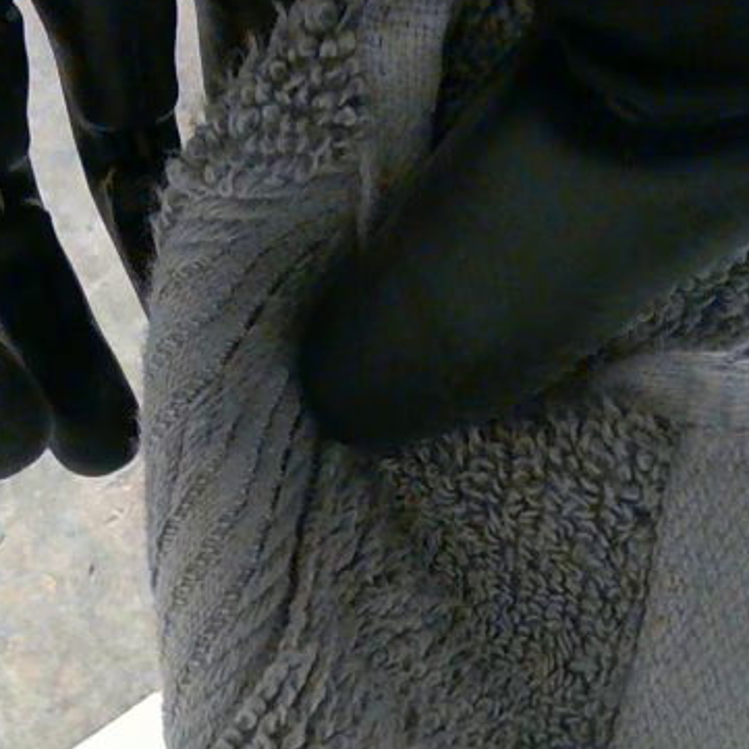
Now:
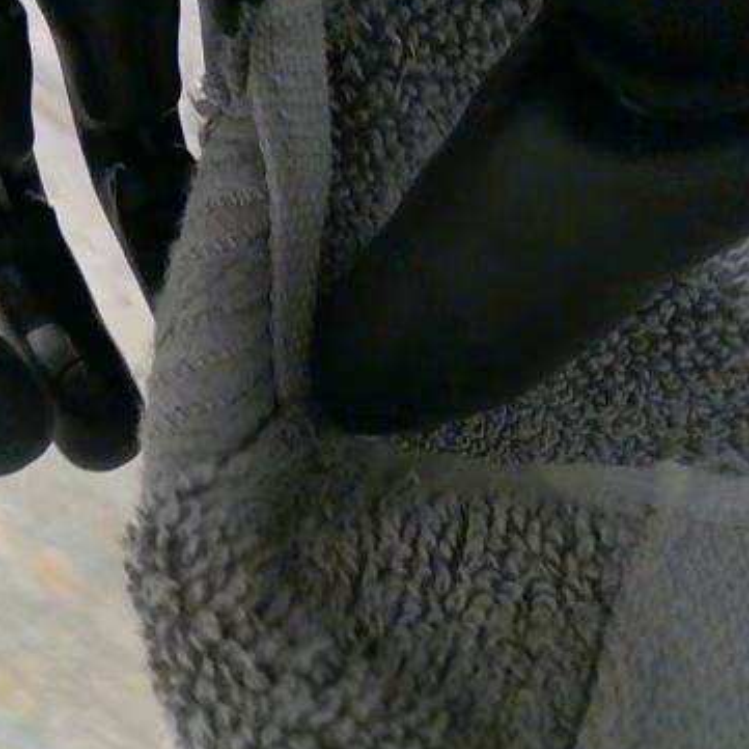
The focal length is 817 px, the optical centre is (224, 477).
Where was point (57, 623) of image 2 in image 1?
out of view
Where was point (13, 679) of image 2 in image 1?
out of view
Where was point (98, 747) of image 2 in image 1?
out of view
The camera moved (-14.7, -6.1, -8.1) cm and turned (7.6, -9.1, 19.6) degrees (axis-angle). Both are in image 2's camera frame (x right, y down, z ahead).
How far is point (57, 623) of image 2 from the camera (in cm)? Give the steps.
Same point in image 1: out of view, so can't triangulate
Estimated depth ≈ 63.7 cm
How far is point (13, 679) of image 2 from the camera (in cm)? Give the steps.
Same point in image 1: out of view, so can't triangulate
Estimated depth ≈ 63.0 cm
